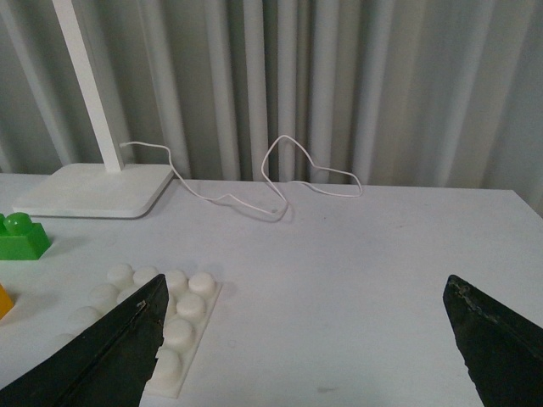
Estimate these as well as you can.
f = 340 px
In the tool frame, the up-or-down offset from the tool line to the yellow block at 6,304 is 19 cm down.
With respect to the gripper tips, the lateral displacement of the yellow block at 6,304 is 28 cm left.
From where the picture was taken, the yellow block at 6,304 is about 35 cm away.
